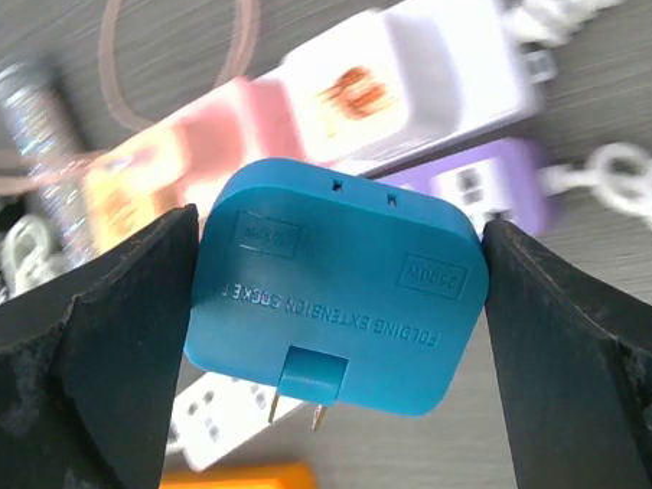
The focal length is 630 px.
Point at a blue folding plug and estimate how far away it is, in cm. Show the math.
Pixel: (333, 286)
Edges: (199, 254), (474, 326)
Span in pixels = √((474 - 199)² + (326 - 254)²) = 284 px
Actual span ≈ 6.4 cm
Depth = focal length × actual span / span in pixels = 630 × 6.4 / 284 = 14.2 cm
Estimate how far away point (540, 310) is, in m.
0.101
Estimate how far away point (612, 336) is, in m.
0.077
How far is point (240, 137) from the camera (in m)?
0.307
